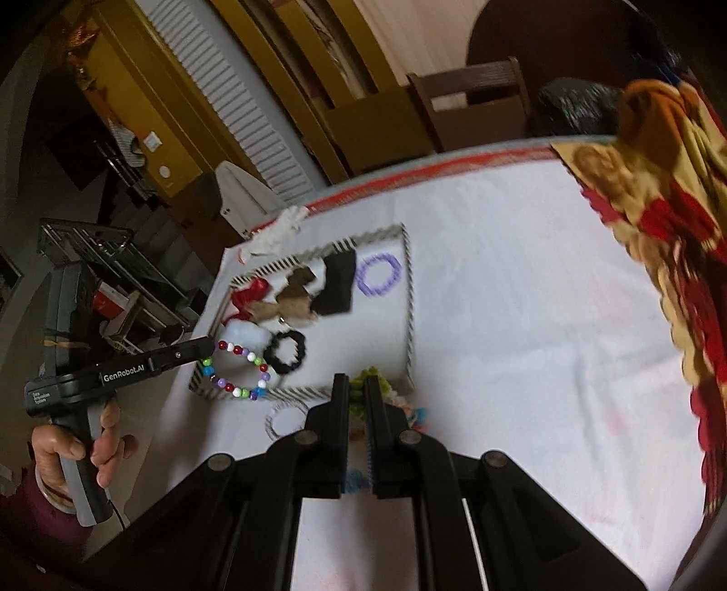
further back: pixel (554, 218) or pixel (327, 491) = Pixel (554, 218)
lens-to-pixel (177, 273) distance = 88.8 inches
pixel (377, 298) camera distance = 13.8 inches
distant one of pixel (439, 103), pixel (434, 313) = Pixel (439, 103)
